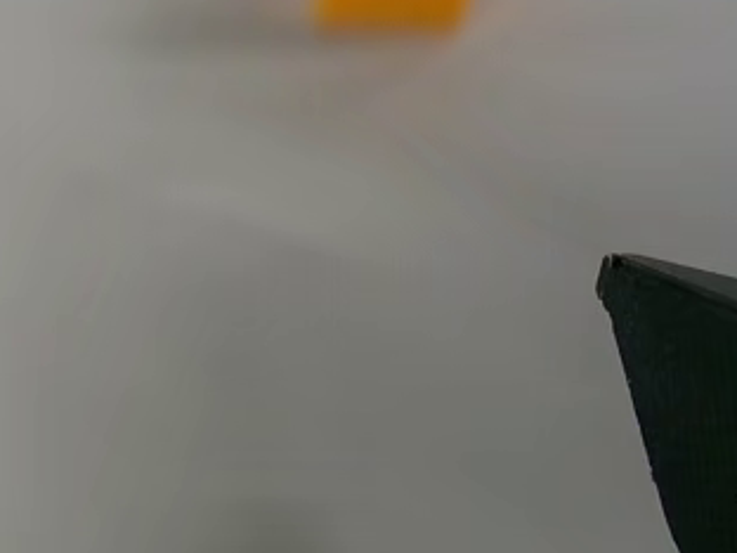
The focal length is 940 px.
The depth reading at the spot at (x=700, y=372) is 9 cm.
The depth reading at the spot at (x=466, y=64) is 19 cm.
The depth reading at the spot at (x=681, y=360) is 9 cm.
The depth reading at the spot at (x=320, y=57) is 19 cm.
